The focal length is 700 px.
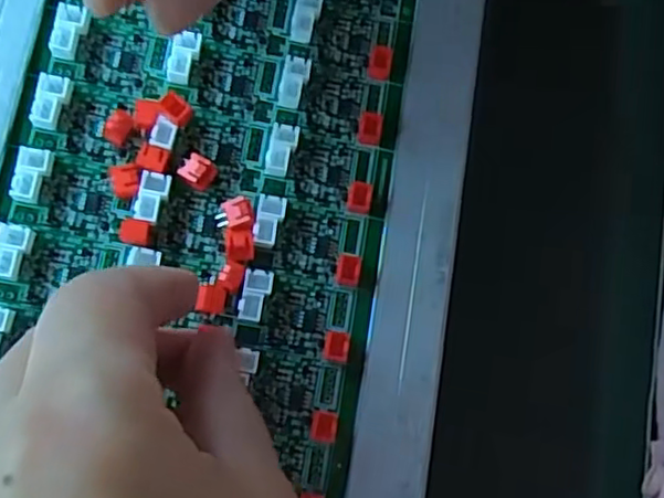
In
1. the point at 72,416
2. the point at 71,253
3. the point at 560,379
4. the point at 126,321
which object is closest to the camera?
the point at 72,416

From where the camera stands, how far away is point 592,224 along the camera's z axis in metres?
0.440

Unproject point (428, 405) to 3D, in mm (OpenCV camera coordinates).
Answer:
(28, 45, 203)

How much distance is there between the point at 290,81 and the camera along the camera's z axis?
0.212 m

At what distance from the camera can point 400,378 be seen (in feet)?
0.667

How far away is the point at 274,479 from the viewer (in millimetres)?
143

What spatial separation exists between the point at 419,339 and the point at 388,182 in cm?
4.9

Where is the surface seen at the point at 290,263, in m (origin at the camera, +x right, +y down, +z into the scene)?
(-0.012, 0.004, 0.206)

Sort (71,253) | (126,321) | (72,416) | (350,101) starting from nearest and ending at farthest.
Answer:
(72,416) → (126,321) → (71,253) → (350,101)

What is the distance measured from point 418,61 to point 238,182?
0.069 meters

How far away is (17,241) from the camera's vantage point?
0.189 metres

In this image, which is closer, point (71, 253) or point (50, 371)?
point (50, 371)

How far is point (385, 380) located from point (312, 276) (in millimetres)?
37

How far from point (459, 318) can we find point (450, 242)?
26.0 centimetres

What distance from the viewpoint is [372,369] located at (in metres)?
0.204

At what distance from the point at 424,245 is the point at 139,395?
0.115m

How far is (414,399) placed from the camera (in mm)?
203

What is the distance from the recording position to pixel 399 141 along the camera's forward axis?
218 mm

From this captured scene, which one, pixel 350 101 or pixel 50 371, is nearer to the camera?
pixel 50 371

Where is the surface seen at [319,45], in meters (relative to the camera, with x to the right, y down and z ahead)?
(-0.004, -0.064, 0.220)

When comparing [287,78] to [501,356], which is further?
[501,356]

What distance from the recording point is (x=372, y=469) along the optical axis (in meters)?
0.197

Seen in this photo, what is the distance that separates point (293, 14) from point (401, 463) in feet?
0.451
